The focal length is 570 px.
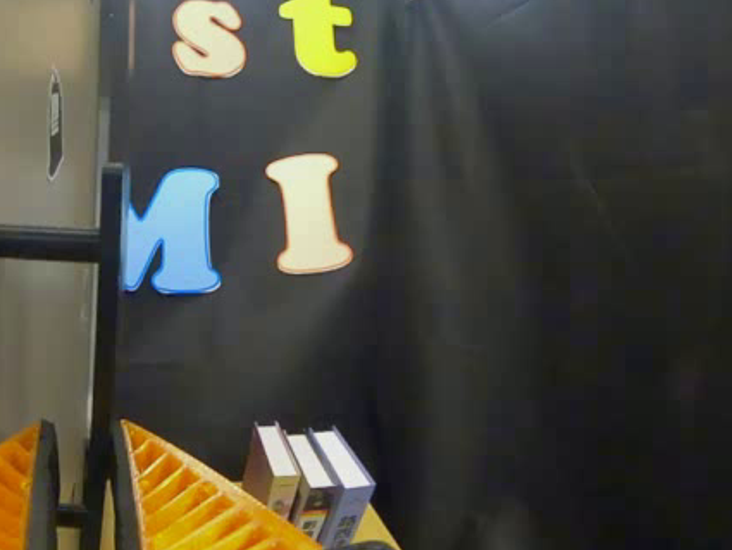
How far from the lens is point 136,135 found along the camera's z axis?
1.017m

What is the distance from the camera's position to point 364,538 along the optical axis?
0.781m

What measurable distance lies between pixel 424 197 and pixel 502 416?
548 millimetres

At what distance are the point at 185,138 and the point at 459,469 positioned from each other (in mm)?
953

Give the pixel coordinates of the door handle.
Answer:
[104,356]

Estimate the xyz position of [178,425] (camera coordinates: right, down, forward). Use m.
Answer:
(-0.343, 0.348, 1.032)

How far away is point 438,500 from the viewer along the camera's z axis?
1.038m

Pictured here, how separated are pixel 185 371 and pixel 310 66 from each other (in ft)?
2.681

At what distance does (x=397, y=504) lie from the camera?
1.115 m

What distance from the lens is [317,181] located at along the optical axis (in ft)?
3.888

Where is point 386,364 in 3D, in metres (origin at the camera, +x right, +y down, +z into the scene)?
(0.058, 0.217, 1.212)

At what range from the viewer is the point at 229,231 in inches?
42.97

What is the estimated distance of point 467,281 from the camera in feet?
3.705

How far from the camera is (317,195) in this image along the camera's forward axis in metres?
1.181

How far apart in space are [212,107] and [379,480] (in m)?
0.998
